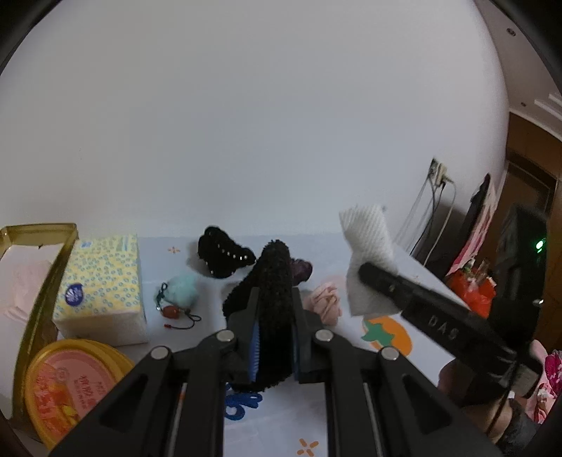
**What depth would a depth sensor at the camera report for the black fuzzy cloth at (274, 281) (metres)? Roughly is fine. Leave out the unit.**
0.12

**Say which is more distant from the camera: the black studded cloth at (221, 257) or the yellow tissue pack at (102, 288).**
black studded cloth

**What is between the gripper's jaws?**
a dark, soft-looking item

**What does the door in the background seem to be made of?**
It seems to be made of wood.

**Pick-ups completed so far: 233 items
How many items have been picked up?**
233 items

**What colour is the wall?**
white

